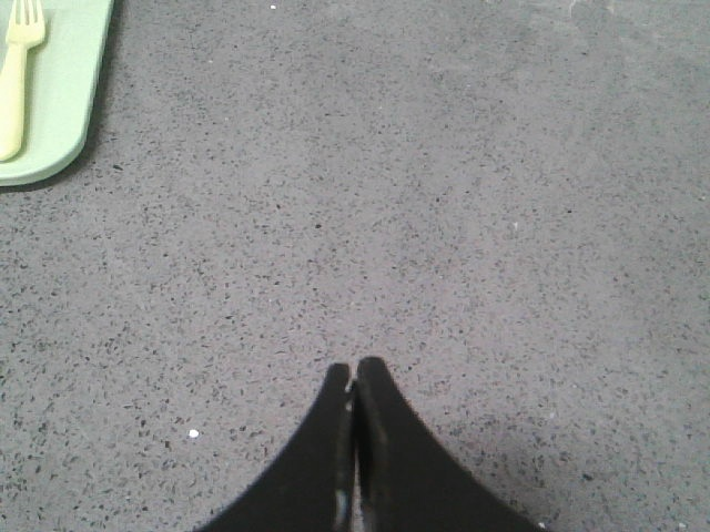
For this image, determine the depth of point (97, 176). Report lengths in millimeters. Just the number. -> 318
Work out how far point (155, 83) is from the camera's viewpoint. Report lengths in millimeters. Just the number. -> 370
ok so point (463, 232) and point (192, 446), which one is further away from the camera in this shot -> point (463, 232)
